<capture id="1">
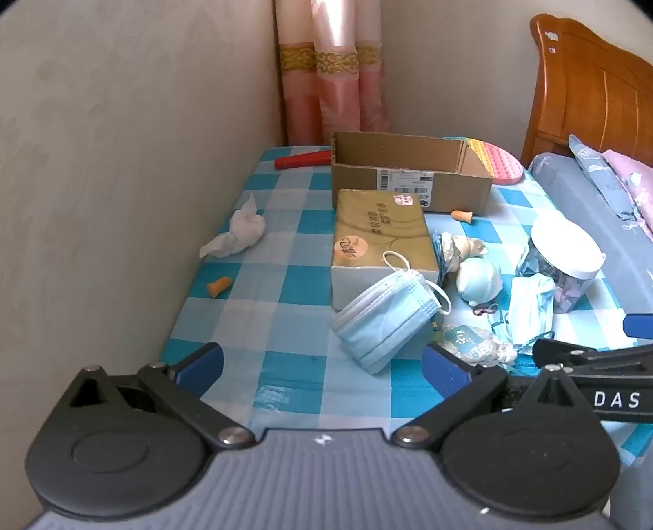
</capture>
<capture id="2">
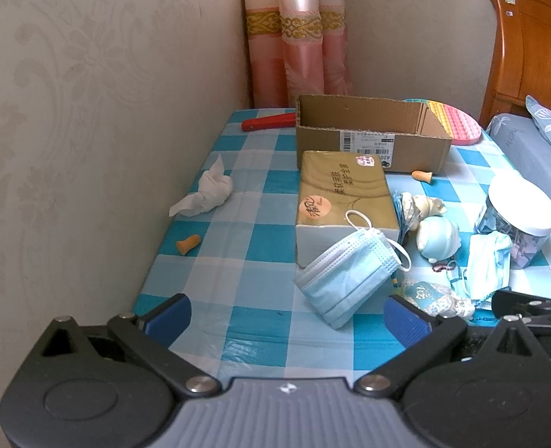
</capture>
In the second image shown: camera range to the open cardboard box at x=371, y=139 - 37.0 cm
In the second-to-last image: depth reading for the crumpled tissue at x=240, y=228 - 35.5 cm
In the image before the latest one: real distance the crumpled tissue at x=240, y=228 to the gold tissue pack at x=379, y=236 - 17.2 cm
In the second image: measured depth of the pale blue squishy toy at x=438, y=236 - 26.3 cm
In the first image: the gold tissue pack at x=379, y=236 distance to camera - 27.8 cm
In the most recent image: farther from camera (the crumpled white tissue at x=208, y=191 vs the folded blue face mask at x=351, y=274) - the crumpled white tissue
